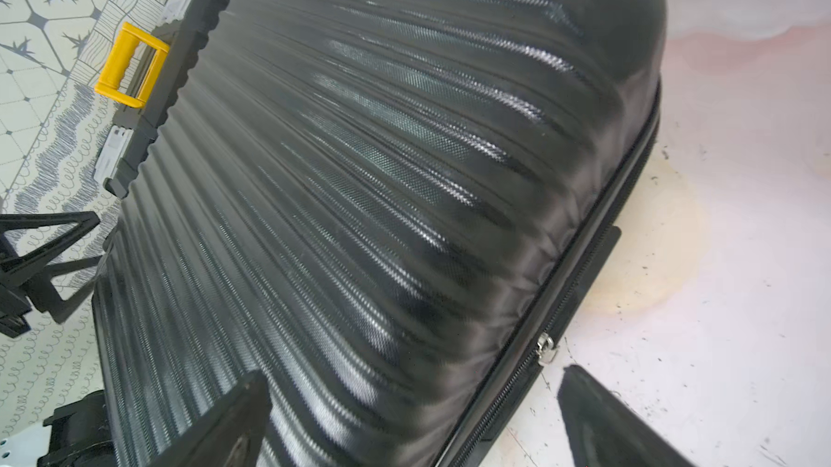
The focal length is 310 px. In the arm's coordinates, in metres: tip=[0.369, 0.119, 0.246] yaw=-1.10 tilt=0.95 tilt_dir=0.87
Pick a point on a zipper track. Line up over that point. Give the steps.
Zipper track: at (487, 420)
Going straight down, the gripper lands at: (478, 374)
Offset right in the picture ≈ -0.011 m (measured parallel to the ground, though from here the point appears right of the landing spot)
Offset up in the picture ≈ -0.027 m
Picture right, in the arm's axes = (cos(yaw), sin(yaw)) = (cos(-1.10), sin(-1.10)) = (0.454, -0.891)
Picture up, in the arm's axes = (-sin(yaw), cos(yaw)) = (0.891, 0.454)
Move = offset right × picture right + offset up × picture up = -0.011 × (0.454, -0.891) + (-0.027) × (0.891, 0.454) = (-0.029, -0.002) m
Target = tip + move = (0.369, 0.119) + (-0.029, -0.002) = (0.340, 0.117) m
Distance to move = √((-0.029)² + (-0.002)²) = 0.029 m
Lined up before moving (within 0.02 m)? 0.029 ≥ 0.02, so no
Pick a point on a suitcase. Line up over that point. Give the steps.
Suitcase: at (508, 35)
Going straight down, the gripper lands at: (478, 374)
Offset right in the picture ≈ 0.041 m
Offset up in the picture ≈ 0.110 m
Picture right, in the arm's axes = (cos(yaw), sin(yaw)) = (cos(-1.10), sin(-1.10)) = (0.454, -0.891)
Picture up, in the arm's axes = (-sin(yaw), cos(yaw)) = (0.891, 0.454)
Move = offset right × picture right + offset up × picture up = 0.041 × (0.454, -0.891) + 0.110 × (0.891, 0.454) = (0.117, 0.013) m
Target = tip + move = (0.369, 0.119) + (0.117, 0.013) = (0.486, 0.132) m
Distance to move = √(0.117² + 0.013²) = 0.118 m
Lined up before moving (within 0.02 m)? 0.118 ≥ 0.02, so no
